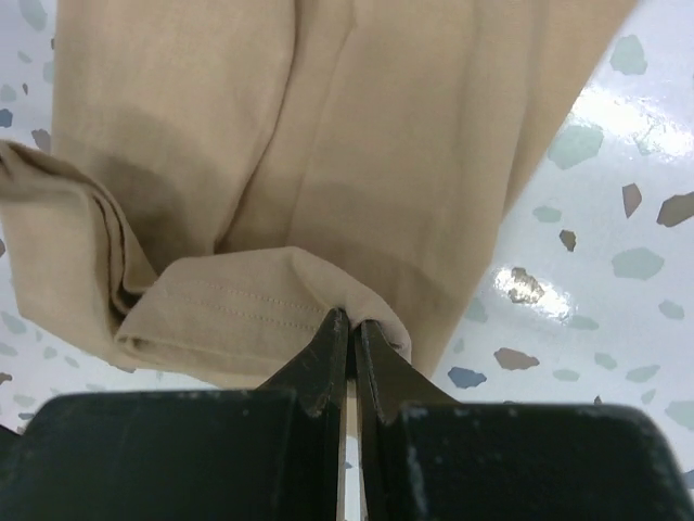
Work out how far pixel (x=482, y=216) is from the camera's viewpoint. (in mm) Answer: approx. 173 millimeters
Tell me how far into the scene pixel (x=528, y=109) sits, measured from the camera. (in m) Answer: approx. 0.168 meters
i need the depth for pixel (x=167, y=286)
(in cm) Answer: approx. 14.9 centimeters
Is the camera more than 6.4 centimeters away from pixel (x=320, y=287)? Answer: yes
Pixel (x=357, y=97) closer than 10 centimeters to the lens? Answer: no
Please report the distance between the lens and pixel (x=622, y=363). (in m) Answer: approx. 0.197 meters
